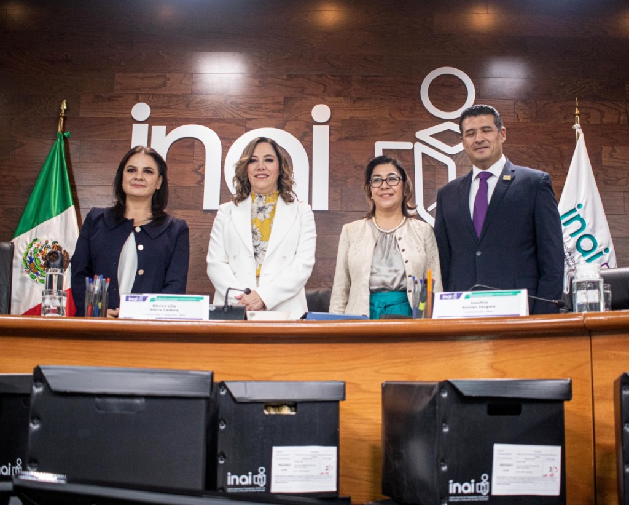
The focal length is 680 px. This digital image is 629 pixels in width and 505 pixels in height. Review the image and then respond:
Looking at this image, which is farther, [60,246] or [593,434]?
[60,246]

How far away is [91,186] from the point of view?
13.7 ft

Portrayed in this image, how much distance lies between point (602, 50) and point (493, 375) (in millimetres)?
3472

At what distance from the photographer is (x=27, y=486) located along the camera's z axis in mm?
1013

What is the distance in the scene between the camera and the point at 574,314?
5.21ft

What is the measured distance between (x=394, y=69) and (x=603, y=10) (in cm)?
145

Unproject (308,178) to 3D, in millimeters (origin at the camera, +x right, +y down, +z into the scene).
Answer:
(-39, -450, 4098)

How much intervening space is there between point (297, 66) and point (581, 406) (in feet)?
10.5

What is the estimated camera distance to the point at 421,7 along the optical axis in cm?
439

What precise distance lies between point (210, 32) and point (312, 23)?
0.66 metres

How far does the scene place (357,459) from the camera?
162 centimetres

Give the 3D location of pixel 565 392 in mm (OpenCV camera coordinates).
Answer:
(516, 288, 1392)

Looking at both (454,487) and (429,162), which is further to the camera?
(429,162)

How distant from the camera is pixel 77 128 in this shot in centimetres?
423

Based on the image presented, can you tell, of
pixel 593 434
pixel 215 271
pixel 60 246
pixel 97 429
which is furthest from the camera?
pixel 60 246

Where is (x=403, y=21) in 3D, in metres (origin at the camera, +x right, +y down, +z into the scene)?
(0.57, -1.49, 4.38)

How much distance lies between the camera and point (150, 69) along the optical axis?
4289mm

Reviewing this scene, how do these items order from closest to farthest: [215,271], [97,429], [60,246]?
[97,429] < [215,271] < [60,246]

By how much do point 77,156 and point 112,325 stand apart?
281 cm

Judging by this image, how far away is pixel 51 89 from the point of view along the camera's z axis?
14.0 ft

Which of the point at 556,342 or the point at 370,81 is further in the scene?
the point at 370,81

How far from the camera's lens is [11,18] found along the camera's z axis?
4.38 metres

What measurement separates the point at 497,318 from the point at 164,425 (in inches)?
31.6
